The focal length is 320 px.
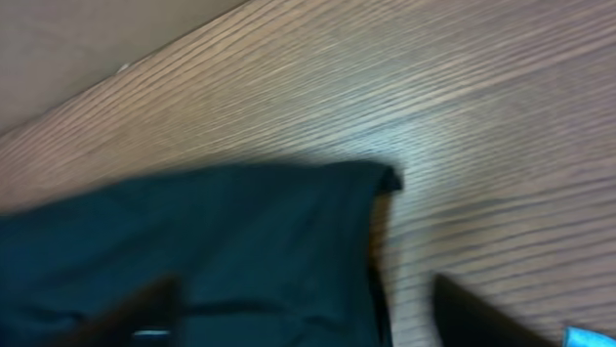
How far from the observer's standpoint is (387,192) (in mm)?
275

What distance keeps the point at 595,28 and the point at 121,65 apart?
1.495 feet

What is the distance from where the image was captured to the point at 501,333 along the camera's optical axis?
6.6 centimetres

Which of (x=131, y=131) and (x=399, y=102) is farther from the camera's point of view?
(x=131, y=131)

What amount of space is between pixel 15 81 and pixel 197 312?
0.330m

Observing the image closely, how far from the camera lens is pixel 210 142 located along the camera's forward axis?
0.332 meters

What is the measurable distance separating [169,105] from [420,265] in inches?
11.95

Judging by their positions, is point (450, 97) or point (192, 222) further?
point (192, 222)

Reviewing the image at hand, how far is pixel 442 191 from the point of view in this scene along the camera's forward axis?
261 mm

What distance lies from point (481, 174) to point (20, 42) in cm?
44.4

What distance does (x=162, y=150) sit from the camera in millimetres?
350

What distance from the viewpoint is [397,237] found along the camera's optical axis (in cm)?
27.0

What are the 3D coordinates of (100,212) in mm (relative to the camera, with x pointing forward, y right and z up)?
(361, -241, -45)

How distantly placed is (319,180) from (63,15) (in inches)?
11.23

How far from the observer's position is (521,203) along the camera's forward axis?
243 millimetres

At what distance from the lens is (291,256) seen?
0.288 metres

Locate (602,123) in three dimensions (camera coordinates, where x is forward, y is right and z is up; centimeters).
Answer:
(23.0, 21.4, 3.6)

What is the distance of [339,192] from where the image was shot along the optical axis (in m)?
0.282

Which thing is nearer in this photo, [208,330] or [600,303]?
[600,303]

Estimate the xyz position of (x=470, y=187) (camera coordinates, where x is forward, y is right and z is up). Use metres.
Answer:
(0.255, 0.130, -0.011)

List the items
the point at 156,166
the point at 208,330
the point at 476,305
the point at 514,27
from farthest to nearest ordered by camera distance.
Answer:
the point at 156,166 → the point at 208,330 → the point at 514,27 → the point at 476,305

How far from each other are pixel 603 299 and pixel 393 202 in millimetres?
157

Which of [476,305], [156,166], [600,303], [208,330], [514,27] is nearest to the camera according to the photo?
[476,305]
